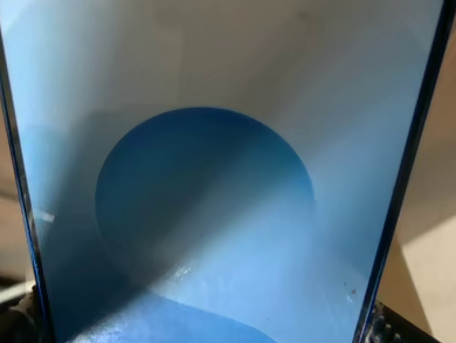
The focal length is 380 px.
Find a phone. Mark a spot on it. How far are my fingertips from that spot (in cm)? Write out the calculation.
Where the fingertips would meet: pixel (201, 321), depth ≈ 9.5 cm
Phone: pixel (216, 96), depth ≈ 6.8 cm
Forward = object depth − fingertip depth = 6.8 − 9.5 = -2.7 cm
Right of the fingertips ≈ 0.3 cm
Down from the fingertips ≈ -5.0 cm
Total distance = √(forward² + right² + down²) = √((-2.7)² + 0.3² + (-5.0)²) = 5.7 cm
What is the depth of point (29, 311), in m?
0.084
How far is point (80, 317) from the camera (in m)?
0.087
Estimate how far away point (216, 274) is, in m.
0.082
